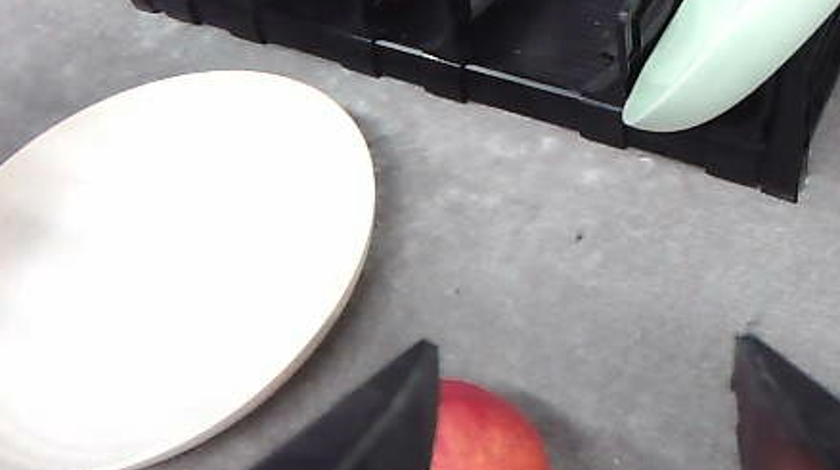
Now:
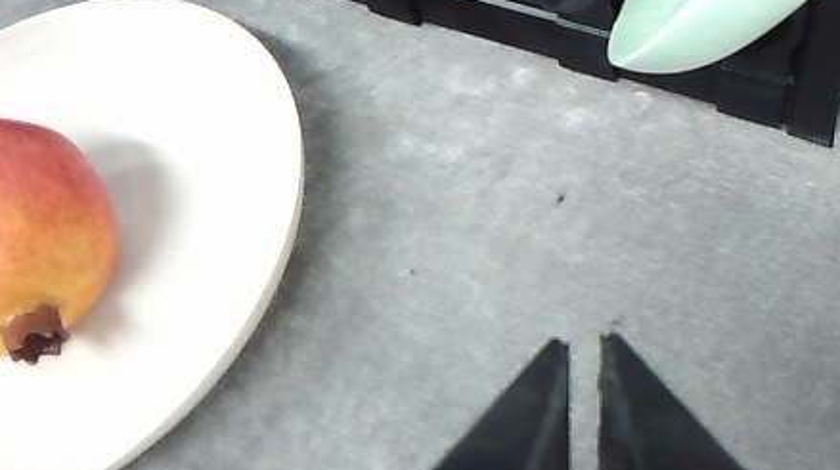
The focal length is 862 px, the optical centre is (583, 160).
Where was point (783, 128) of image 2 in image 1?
[758, 187]
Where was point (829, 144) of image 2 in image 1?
[794, 200]
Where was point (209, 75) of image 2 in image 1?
[291, 136]
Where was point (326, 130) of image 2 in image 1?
[386, 182]
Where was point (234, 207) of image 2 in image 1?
[309, 239]
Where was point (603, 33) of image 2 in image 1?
[617, 108]
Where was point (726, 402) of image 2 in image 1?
[710, 392]
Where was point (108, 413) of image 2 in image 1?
[199, 399]
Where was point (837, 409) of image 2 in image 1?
hidden
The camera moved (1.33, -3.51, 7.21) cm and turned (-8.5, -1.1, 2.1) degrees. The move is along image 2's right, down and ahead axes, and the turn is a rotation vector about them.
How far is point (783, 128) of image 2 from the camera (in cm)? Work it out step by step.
In image 1: (758, 187)
Lens distortion: small
With the camera's turn undone = (758, 187) rotated by (8.5, 1.1, -2.1) degrees = (775, 52)
Parallax in y = 52 − 128 = -76 px
Pixels from centre = 52 − 160 = -108 px
Depth = (focal length × move down − pixels from centre × move ahead) ÷ parallax = (862 × (-3.51) − (-108) × 7.21) ÷ (-76) = (-3025.62 − (-778.68)) ÷ (-76) = -2246.94 ÷ (-76) = 29.6 cm
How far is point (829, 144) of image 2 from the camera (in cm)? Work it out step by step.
In image 1: (794, 200)
Lens distortion: small
With the camera's turn undone = (794, 200) rotated by (8.5, 1.1, -2.1) degrees = (812, 64)
Parallax in y = 64 − 144 = -80 px
Pixels from centre = 64 − 160 = -96 px
Depth = (focal length × move down − pixels from centre × move ahead) ÷ parallax = (862 × (-3.51) − (-96) × 7.21) ÷ (-80) = (-3025.62 − (-692.16)) ÷ (-80) = -2333.46 ÷ (-80) = 29.2 cm
